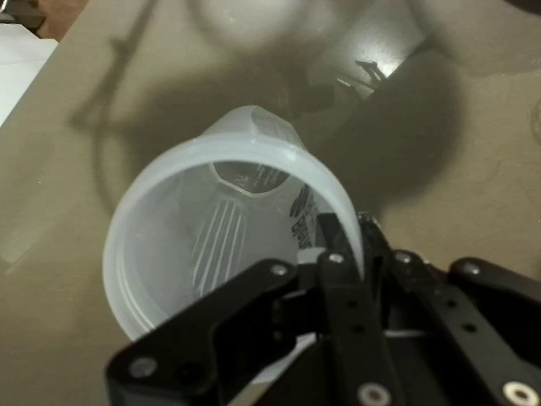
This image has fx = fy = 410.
**Question:** Camera-to-spot at pixel column 275, row 73 range in cm? Format: JSON
**Answer:** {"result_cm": 29.5}

**Question:** Camera-to-spot at pixel column 444, row 168 range in cm? Format: JSON
**Answer:** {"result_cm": 32.4}

**Question:** Camera-to-spot at pixel column 238, row 32 range in cm? Format: JSON
**Answer:** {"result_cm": 28.5}

**Question:** Camera-to-spot at pixel column 488, row 273 range in cm? Format: JSON
**Answer:** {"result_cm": 11.7}

**Question:** Camera-to-spot at pixel column 31, row 386 range in cm? Format: JSON
**Answer:** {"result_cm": 40.1}

**Question:** Camera-to-spot at pixel column 467, row 171 range in cm? Format: JSON
**Answer:** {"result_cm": 32.5}

**Question:** Compute the depth of the spot at pixel column 501, row 383 in camera coordinates. (in cm) Format: JSON
**Answer:** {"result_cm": 7.1}

